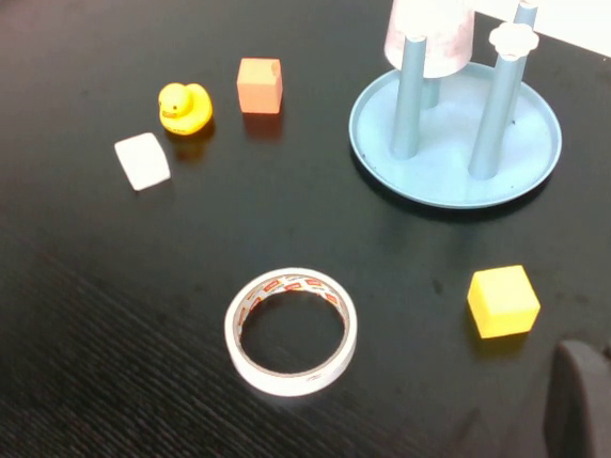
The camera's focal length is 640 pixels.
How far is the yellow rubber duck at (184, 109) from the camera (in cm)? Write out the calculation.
Actual size ≈ 4.8 cm
Edges: (159, 109), (212, 109)
Apparent size = 212 - 159 = 53 px
Distance = focal length × actual size / apparent size = 640 × 4.8 / 53 = 58.0 cm
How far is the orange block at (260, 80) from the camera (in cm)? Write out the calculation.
Actual size ≈ 5.2 cm
Edges: (260, 59), (260, 112)
Apparent size = 112 - 59 = 53 px
Distance = focal length × actual size / apparent size = 640 × 5.2 / 53 = 62.8 cm
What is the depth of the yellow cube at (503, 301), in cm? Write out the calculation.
Actual size ≈ 4.7 cm
Edges: (498, 268), (509, 334)
Apparent size = √((509 - 498)² + (334 - 268)²) = 67 px
Distance = focal length × actual size / apparent size = 640 × 4.7 / 67 = 44.9 cm
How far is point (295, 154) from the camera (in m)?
0.586
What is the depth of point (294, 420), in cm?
42.1
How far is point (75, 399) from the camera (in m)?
0.432
